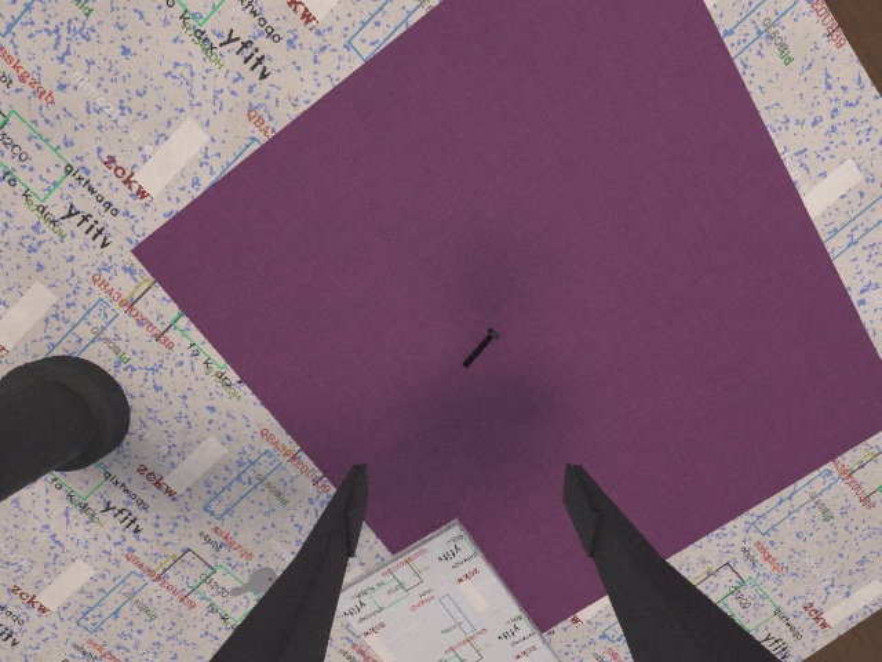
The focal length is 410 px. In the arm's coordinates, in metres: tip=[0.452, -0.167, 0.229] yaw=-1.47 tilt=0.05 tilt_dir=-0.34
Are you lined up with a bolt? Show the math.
Bolt: pixel (481, 346)
Where the gripper would land: (447, 356)
Error right in the picture: about 0.027 m
Error up in the picture: about 0.009 m
Picture right, in the arm's axes = (cos(yaw), sin(yaw)) = (cos(-1.47), sin(-1.47)) = (0.101, -0.995)
Picture up, in the arm's axes = (-sin(yaw), cos(yaw)) = (0.995, 0.101)
Move = error right * picture right + error up * picture up = 0.027 * (0.101, -0.995) + 0.009 * (0.995, 0.101) = (0.012, -0.026) m
New position = tip + move = (0.452, -0.167) + (0.012, -0.026) = (0.464, -0.193) m
Length of the move = sqrt(0.012^2 + (-0.026)^2) = 0.029 m
Lined up (within 0.02 m)? 0.029 >= 0.02, so no
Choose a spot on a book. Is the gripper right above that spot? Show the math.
Book: pixel (441, 606)
Where the gripper would land: (447, 356)
Error right in the picture: about -0.003 m
Error up in the picture: about -0.227 m
Picture right, in the arm's axes = (cos(yaw), sin(yaw)) = (cos(-1.47), sin(-1.47)) = (0.101, -0.995)
Picture up, in the arm's axes = (-sin(yaw), cos(yaw)) = (0.995, 0.101)
Move = error right * picture right + error up * picture up = -0.003 * (0.101, -0.995) + (-0.227) * (0.995, 0.101) = (-0.226, -0.020) m
New position = tip + move = (0.452, -0.167) + (-0.226, -0.020) = (0.226, -0.187) m
Length of the move = sqrt((-0.226)^2 + (-0.020)^2) = 0.227 m
Lined up (within 0.02 m)? 0.227 >= 0.02, so no
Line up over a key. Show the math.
Key: pixel (257, 582)
Where the gripper would land: (447, 356)
Error right in the picture: about -0.167 m
Error up in the picture: about -0.205 m
Picture right, in the arm's axes = (cos(yaw), sin(yaw)) = (cos(-1.47), sin(-1.47)) = (0.101, -0.995)
Picture up, in the arm's axes = (-sin(yaw), cos(yaw)) = (0.995, 0.101)
Move = error right * picture right + error up * picture up = -0.167 * (0.101, -0.995) + (-0.205) * (0.995, 0.101) = (-0.221, 0.145) m
New position = tip + move = (0.452, -0.167) + (-0.221, 0.145) = (0.231, -0.022) m
Length of the move = sqrt((-0.221)^2 + 0.145^2) = 0.264 m
Lined up before the move (within 0.02 m)? 0.264 >= 0.02, so no
